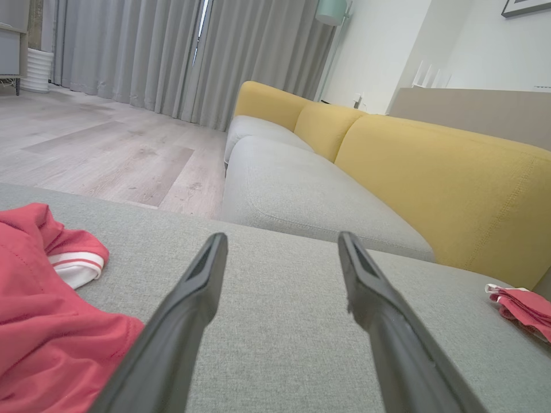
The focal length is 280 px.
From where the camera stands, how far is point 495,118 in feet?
3.609

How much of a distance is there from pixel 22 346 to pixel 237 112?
2.889 meters

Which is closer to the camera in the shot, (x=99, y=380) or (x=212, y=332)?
(x=99, y=380)

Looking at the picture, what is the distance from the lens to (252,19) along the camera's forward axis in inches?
126.14

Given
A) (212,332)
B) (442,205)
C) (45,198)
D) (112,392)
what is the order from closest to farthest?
1. (112,392)
2. (212,332)
3. (45,198)
4. (442,205)

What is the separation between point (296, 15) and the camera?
3.241 m

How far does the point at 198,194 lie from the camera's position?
149.1 centimetres

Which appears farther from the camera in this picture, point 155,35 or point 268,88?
point 155,35

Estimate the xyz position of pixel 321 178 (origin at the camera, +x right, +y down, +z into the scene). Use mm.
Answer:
(160, -96, 982)

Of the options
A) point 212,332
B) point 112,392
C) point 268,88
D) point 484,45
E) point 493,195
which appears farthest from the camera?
point 268,88

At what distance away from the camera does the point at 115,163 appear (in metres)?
1.544

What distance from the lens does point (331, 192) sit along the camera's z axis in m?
0.854

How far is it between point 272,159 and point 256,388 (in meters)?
0.918

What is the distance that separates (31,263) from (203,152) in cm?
220.5

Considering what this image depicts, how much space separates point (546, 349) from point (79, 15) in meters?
4.131

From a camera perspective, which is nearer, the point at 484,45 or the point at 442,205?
the point at 442,205

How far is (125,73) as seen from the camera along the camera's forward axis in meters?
3.213

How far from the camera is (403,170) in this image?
42.11 inches

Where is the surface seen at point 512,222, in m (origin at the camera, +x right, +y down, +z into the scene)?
(0.599, 0.041, 0.679)

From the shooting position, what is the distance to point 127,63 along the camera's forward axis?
318.0 cm

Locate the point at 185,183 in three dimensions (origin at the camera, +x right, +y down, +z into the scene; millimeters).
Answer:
(-498, -127, 1570)

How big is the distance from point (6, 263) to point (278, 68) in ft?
12.028

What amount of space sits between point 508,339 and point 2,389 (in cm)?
50.2
